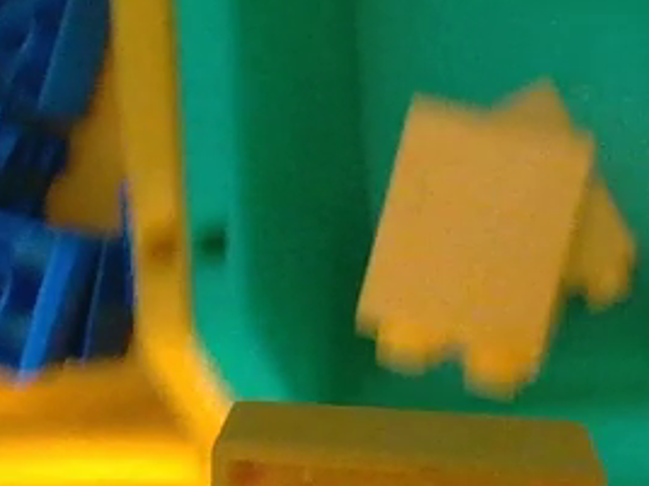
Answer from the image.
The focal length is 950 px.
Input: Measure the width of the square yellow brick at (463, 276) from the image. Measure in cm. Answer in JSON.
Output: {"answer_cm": 3.1}
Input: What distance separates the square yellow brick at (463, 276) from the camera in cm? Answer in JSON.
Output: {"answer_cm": 15.7}
